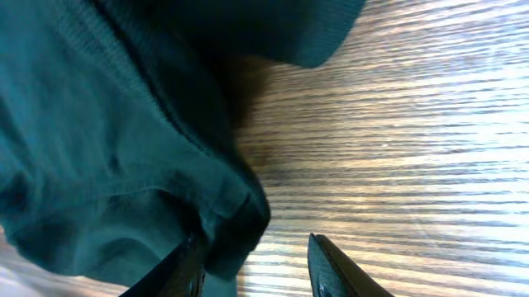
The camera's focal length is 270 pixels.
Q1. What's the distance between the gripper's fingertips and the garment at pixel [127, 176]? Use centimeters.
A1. 8.8 centimeters

